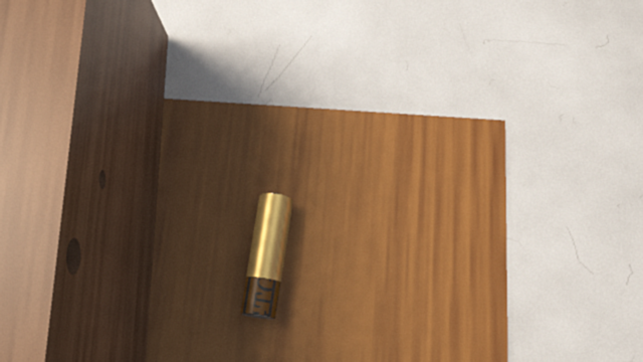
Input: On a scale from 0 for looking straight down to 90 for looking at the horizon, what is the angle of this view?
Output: 17 deg.
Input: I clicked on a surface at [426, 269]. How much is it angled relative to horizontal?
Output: 0 deg.
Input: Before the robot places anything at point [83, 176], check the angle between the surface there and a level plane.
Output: 90 deg.
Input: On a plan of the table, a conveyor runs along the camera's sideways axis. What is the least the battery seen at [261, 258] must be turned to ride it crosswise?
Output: 9 deg.
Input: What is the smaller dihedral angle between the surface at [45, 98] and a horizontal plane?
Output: 0 deg.
